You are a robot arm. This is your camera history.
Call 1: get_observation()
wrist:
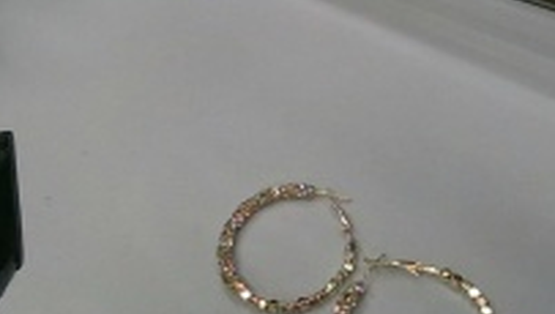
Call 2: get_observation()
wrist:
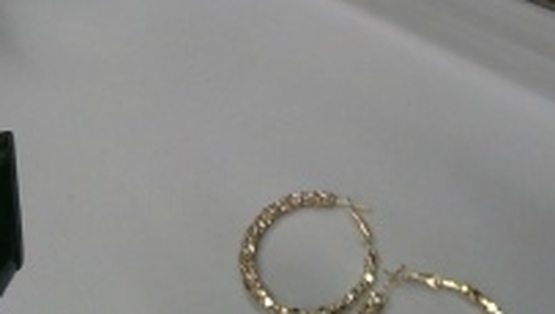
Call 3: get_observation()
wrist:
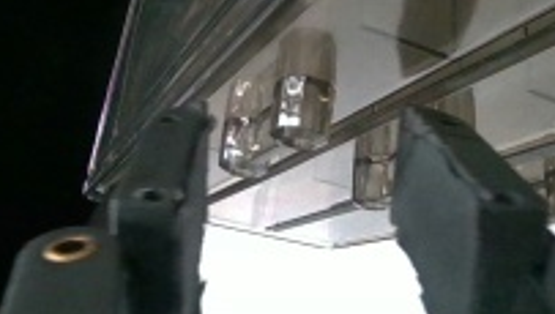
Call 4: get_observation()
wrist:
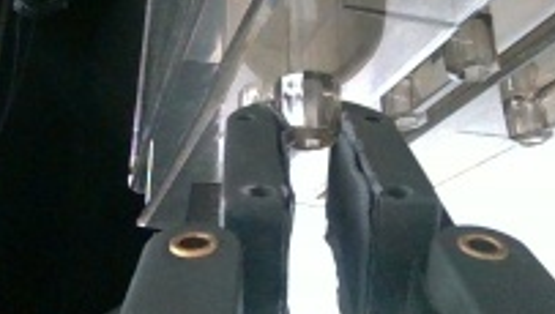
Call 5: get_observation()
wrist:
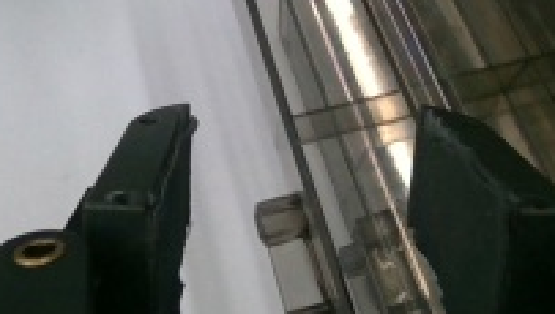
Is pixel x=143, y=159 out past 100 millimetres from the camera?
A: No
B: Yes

A: No

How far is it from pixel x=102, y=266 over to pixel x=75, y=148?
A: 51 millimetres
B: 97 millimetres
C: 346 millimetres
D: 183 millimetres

D: 183 millimetres

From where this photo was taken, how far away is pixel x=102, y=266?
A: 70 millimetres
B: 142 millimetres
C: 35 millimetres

A: 70 millimetres

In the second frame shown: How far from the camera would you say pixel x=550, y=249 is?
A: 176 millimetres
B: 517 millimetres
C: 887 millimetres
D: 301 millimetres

A: 176 millimetres

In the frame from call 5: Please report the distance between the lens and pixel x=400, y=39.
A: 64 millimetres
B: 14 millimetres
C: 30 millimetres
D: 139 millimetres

D: 139 millimetres

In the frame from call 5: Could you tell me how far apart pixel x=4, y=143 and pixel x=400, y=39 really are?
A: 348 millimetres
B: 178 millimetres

B: 178 millimetres

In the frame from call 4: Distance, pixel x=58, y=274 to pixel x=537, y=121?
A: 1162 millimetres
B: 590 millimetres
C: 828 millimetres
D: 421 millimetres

A: 1162 millimetres

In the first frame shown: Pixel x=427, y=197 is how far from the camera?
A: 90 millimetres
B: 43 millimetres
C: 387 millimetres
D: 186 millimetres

D: 186 millimetres

